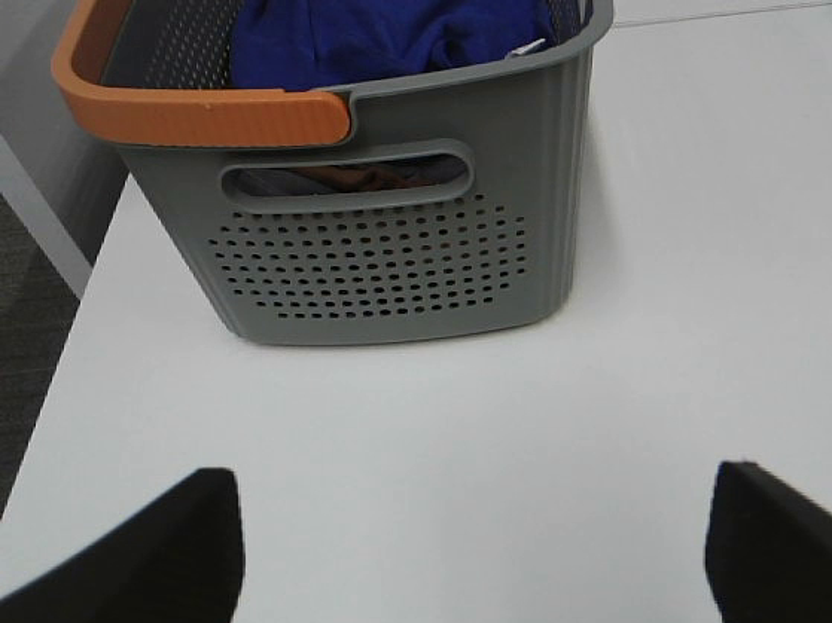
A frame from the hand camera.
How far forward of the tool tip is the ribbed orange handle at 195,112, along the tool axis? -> roughly 23.7 cm
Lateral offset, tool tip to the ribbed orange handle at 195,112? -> left 11.9 cm
